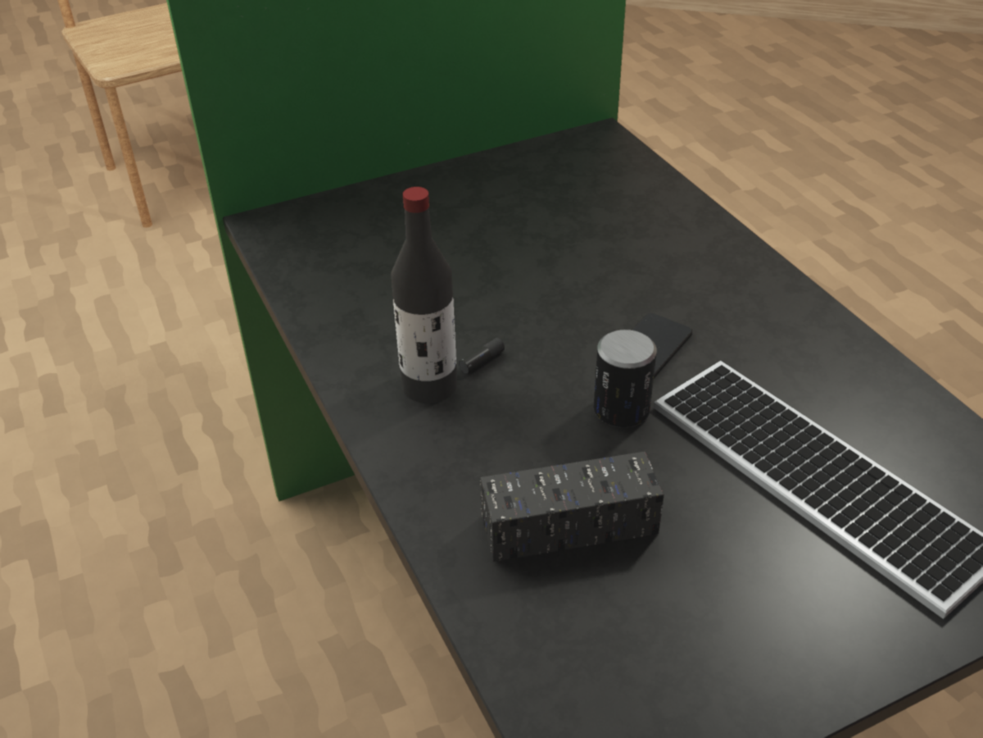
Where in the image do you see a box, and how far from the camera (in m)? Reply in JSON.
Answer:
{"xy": [570, 505], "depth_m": 1.171}

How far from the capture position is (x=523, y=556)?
1.203 meters

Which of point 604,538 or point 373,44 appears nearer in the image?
point 604,538

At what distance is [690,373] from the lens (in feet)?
4.724

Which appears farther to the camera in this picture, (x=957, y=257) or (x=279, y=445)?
(x=957, y=257)

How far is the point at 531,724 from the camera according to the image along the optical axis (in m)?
1.044

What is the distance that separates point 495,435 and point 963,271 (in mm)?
1947

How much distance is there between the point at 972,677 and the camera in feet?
6.145

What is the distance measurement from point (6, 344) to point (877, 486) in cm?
218.1

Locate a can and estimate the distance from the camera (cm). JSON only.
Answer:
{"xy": [624, 378], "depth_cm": 130.0}

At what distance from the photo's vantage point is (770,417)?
53.01 inches

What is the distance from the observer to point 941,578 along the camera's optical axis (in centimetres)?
115.3

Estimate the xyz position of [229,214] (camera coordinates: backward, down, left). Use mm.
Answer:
(-1762, -260, 440)

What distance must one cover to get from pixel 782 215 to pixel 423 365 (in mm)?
1955

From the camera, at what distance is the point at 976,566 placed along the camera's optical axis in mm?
1162

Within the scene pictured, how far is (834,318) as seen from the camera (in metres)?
1.526

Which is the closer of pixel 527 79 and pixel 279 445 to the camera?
pixel 527 79

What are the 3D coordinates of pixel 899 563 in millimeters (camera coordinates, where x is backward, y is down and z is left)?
(-1166, 217, -455)

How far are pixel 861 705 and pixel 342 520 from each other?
1313 mm
